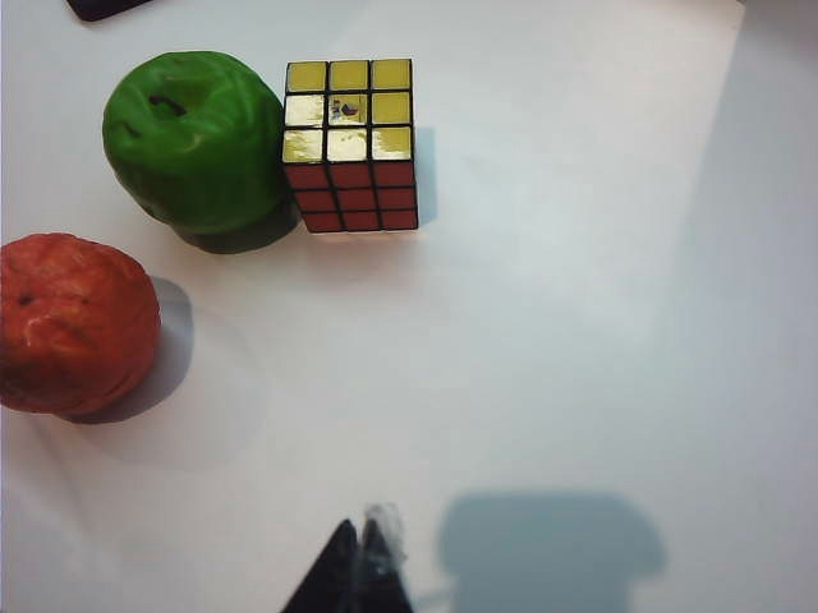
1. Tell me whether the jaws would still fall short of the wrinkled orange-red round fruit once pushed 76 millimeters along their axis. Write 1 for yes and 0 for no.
1
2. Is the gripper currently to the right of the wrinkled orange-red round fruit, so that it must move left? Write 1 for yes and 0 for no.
1
